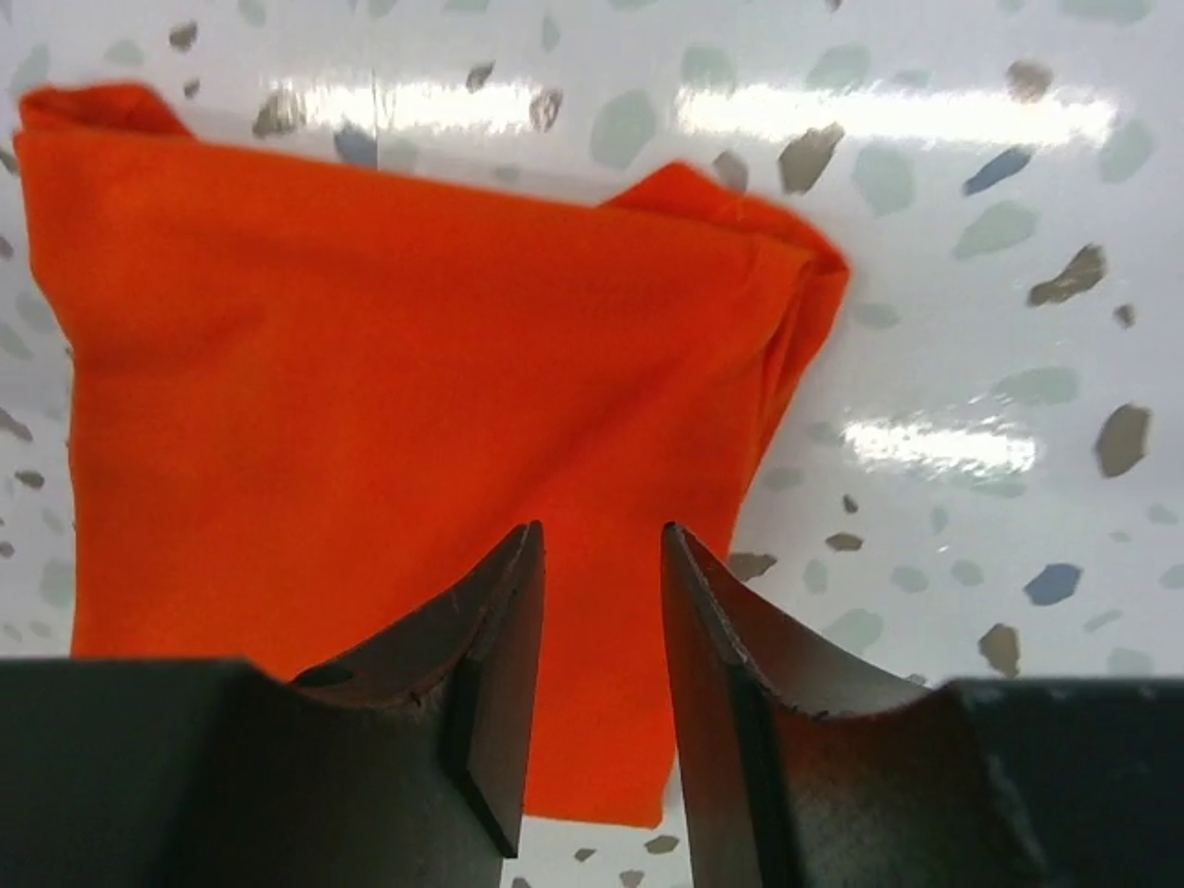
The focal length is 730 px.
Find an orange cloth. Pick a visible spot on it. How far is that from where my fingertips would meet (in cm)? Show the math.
Where the fingertips would meet: at (599, 543), depth ≈ 14.9 cm
Orange cloth: at (346, 370), depth ≈ 20.6 cm
Ahead = object depth - fingertip depth = 20.6 - 14.9 = 5.7 cm
Right of the fingertips ≈ -7.2 cm
Down from the fingertips ≈ -4.2 cm
Straight-line distance = sqrt(ahead^2 + right^2 + down^2) = sqrt(5.7^2 + (-7.2)^2 + (-4.2)^2) = 10.1 cm
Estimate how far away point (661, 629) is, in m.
0.219
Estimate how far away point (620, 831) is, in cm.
27.5
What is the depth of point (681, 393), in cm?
19.1
